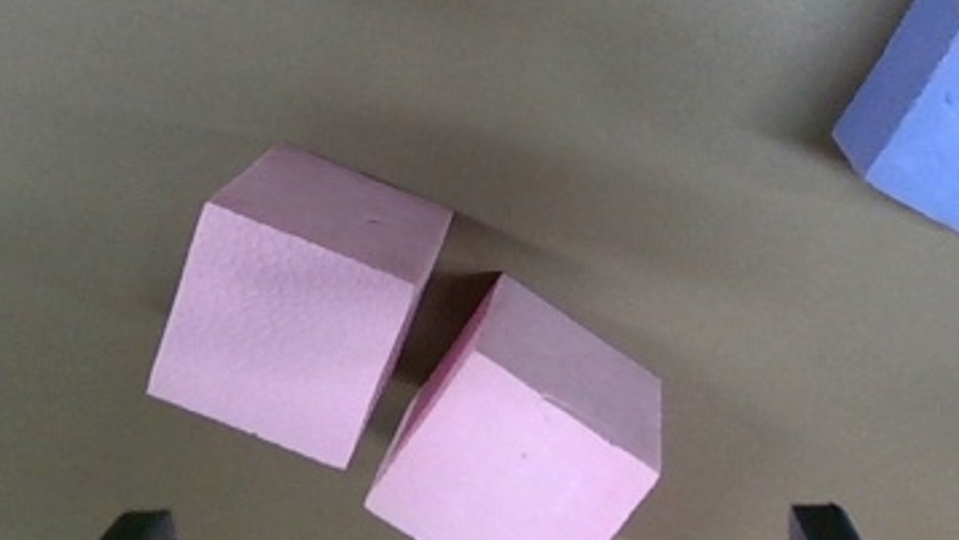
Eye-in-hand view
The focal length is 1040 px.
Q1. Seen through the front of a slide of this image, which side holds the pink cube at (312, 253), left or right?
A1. Left

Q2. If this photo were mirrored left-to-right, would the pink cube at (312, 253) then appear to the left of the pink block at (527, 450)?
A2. No

